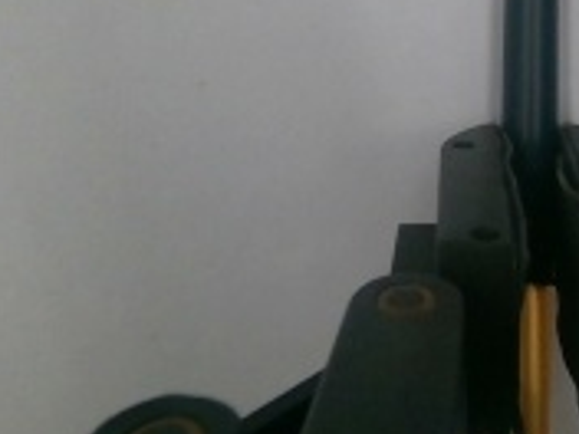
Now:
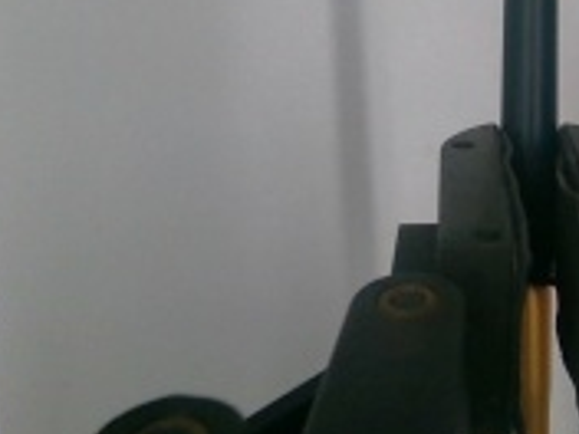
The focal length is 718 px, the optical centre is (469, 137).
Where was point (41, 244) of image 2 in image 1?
out of view
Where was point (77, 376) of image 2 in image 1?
out of view
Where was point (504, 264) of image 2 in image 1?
on the gripper
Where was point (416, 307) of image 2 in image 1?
on the gripper
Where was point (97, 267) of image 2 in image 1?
out of view
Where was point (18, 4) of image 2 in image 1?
out of view
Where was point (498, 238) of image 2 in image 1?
on the gripper
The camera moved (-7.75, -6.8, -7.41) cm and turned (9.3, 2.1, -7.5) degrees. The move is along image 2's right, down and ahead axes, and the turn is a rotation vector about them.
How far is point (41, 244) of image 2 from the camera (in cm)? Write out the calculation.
Same point in image 1: out of view, so can't triangulate
Depth ≈ 18.4 cm
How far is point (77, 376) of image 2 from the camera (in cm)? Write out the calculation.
Same point in image 1: out of view, so can't triangulate
Depth ≈ 18.4 cm
